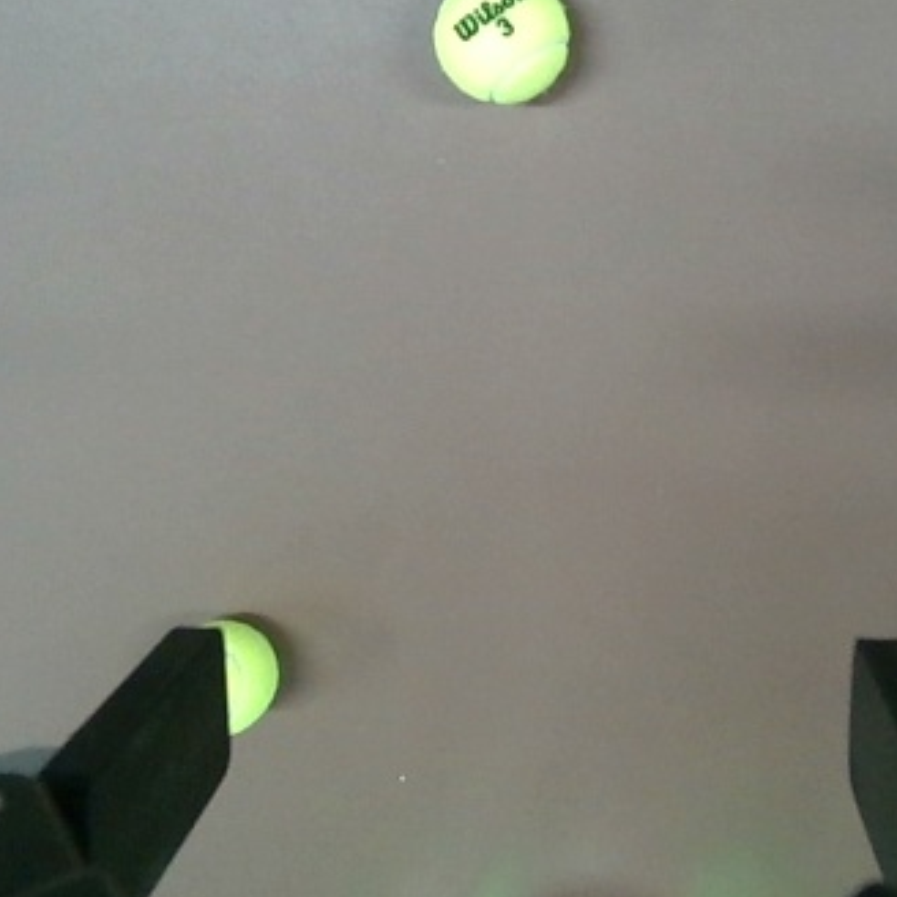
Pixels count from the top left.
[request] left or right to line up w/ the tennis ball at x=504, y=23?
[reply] Left
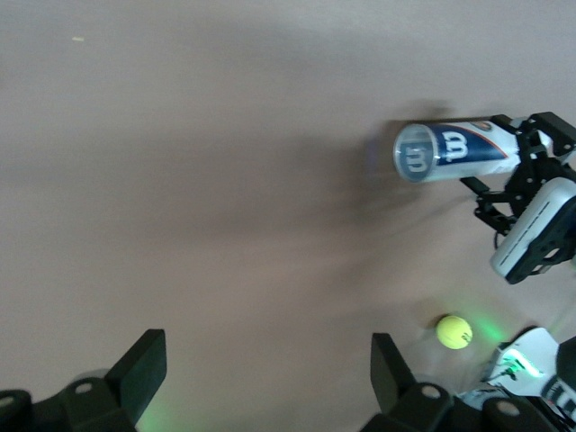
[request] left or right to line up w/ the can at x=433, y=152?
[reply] Right
